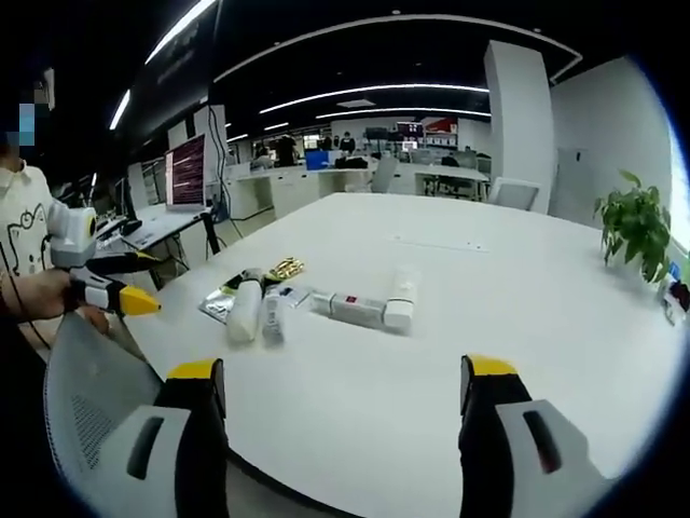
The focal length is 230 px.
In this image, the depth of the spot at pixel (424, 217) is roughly 77.1 centimetres.
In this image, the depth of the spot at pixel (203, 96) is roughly 37.0 centimetres.
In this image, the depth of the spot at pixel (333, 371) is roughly 26.4 centimetres.
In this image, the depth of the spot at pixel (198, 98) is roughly 37.4 centimetres.
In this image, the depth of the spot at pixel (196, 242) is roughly 198.8 centimetres.
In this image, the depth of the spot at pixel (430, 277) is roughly 43.3 centimetres.
